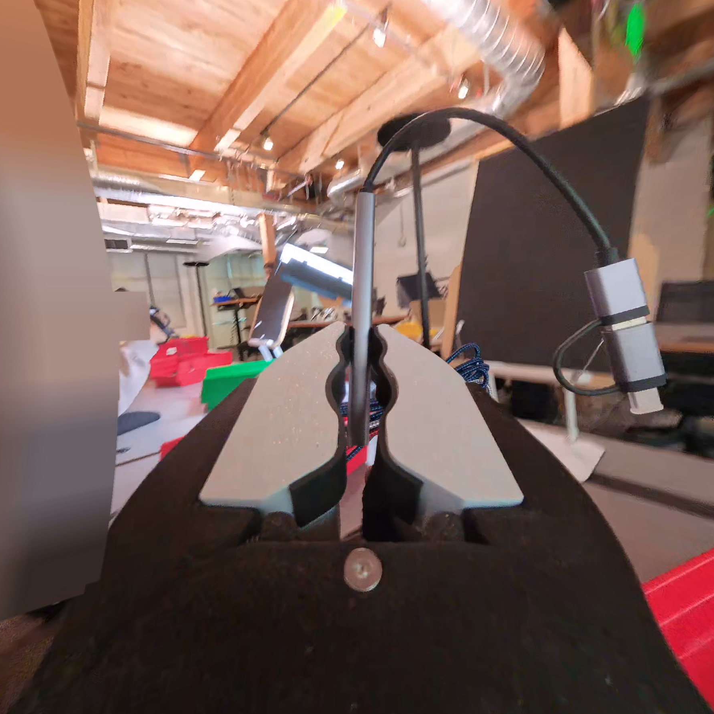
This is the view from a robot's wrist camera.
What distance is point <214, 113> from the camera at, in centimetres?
384.6 centimetres
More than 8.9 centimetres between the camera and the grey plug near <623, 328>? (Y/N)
Y
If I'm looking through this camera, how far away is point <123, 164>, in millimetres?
4320 millimetres
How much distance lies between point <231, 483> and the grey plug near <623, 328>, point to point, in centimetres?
13.8 centimetres
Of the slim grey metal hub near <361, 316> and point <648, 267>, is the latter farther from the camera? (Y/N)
Y
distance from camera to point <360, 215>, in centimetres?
11.9 centimetres
